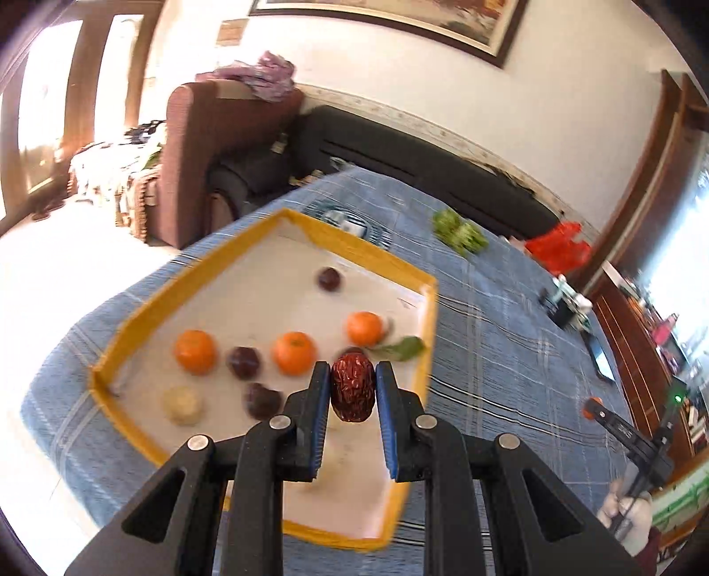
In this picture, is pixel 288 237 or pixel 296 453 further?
pixel 288 237

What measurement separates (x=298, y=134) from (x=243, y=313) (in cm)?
158.2

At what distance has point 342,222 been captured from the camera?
1.490 feet

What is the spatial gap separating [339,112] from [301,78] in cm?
48.8

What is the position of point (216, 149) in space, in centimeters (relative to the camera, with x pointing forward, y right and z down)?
(109.3, -68.2, -74.5)

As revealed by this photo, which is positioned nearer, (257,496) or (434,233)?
(257,496)

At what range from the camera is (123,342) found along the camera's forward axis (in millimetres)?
149

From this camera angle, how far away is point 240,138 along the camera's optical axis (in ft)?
3.879

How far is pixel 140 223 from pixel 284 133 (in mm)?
1038

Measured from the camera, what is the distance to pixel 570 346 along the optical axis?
1.402 ft

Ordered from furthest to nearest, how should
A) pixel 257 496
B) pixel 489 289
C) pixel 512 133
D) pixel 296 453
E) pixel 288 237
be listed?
pixel 512 133 > pixel 489 289 > pixel 288 237 > pixel 296 453 > pixel 257 496

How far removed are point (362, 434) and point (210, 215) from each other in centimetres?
145.0

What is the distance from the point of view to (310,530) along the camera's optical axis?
119mm

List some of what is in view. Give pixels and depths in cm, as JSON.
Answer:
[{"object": "green leaf", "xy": [404, 348], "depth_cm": 25.5}, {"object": "shallow tray", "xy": [261, 231], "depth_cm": 32.2}]

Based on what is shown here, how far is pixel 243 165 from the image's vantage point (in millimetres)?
1157

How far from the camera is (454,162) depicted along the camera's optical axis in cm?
138.5

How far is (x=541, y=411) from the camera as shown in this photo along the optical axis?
0.939 ft

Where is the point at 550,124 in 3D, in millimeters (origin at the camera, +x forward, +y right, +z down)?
(1131, 1267, -1119)
